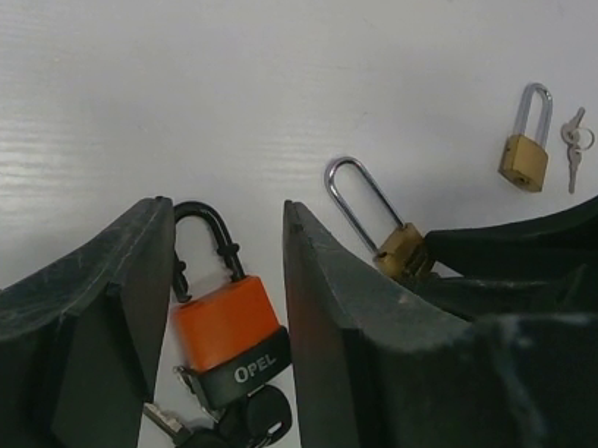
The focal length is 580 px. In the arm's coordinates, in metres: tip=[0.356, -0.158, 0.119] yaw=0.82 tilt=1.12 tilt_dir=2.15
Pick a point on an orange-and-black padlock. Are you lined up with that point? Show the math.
Orange-and-black padlock: at (232, 337)
Spot straight below the gripper: (118, 221)
Error right in the image ≈ 0.046 m
Error up in the image ≈ -0.048 m
Image right, in the arm's axes = (cos(yaw), sin(yaw)) = (cos(0.82), sin(0.82)) = (0.682, 0.731)
Image up, in the arm's axes = (-sin(yaw), cos(yaw)) = (-0.731, 0.682)
Move = error right * image right + error up * image up = 0.046 * (0.682, 0.731) + (-0.048) * (-0.731, 0.682) = (0.066, 0.001) m
Goal = tip + move = (0.356, -0.158) + (0.066, 0.001) = (0.422, -0.157) m
Length of the move = sqrt(0.066^2 + 0.001^2) = 0.066 m
Lined up (within 0.02 m)? 0.066 >= 0.02, so no
